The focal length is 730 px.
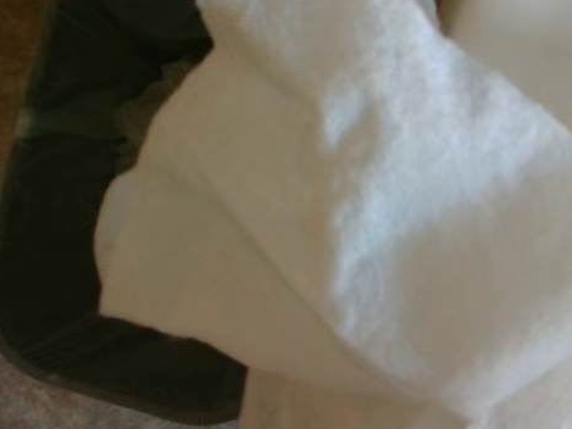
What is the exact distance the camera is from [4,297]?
0.629 meters

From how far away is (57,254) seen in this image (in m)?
0.700

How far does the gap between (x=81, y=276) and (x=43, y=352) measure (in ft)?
0.383

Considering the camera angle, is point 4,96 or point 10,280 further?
point 4,96

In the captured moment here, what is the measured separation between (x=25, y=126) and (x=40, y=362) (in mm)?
200

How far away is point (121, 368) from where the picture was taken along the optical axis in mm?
645

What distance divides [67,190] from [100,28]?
0.156m

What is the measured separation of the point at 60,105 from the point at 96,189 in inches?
5.62

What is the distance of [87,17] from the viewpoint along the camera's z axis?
2.055 feet

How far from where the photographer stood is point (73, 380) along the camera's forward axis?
618 millimetres

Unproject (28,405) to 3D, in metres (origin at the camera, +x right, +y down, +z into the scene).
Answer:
(-0.362, 0.269, 1.036)

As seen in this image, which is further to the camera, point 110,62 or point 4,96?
point 4,96

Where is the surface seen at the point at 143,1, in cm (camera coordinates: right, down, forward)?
(-12.3, -18.4, 63.7)

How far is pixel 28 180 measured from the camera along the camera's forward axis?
62.4 cm

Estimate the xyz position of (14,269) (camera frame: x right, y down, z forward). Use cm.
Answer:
(-23.5, 4.8, 63.5)

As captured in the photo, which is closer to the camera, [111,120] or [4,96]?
[111,120]

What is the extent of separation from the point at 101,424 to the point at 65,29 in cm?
62.1

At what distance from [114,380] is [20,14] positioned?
1.925ft

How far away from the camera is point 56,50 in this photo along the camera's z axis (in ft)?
2.001

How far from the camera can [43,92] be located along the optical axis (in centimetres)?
61.1

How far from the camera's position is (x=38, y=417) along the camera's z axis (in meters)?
1.036
